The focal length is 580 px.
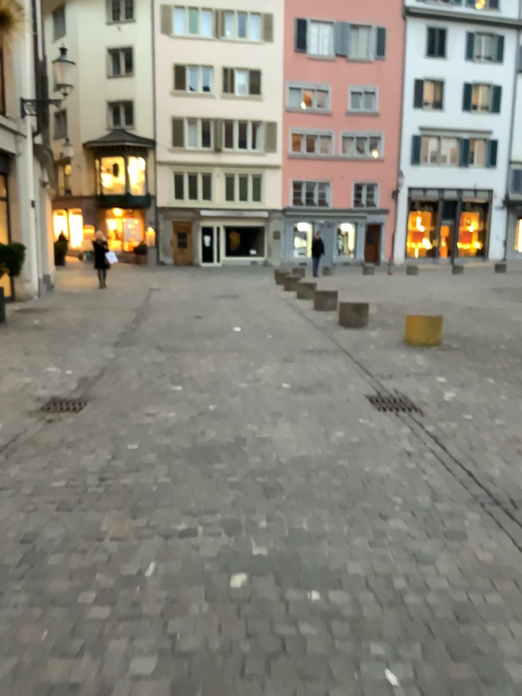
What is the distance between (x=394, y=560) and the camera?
2.59 meters

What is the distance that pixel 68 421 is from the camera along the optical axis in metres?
4.55

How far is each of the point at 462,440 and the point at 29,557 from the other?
120 inches

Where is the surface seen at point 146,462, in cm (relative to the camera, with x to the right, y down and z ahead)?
(-71, 77, 367)

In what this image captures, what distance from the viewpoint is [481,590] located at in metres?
2.38

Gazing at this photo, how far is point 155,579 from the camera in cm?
237

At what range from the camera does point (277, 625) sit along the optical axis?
6.89ft

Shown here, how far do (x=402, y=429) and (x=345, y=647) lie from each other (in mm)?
2679

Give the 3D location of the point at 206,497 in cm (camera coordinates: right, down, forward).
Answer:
(-29, 85, 317)

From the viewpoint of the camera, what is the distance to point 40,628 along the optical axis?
208cm

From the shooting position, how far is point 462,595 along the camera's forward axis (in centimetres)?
233

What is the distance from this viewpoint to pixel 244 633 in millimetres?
2049

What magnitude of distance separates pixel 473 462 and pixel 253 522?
5.69 ft

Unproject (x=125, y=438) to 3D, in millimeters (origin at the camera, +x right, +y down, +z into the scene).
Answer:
(-956, 690, 4145)

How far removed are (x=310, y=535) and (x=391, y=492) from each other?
2.49ft

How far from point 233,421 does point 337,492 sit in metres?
1.44

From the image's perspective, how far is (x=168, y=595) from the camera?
88.9 inches
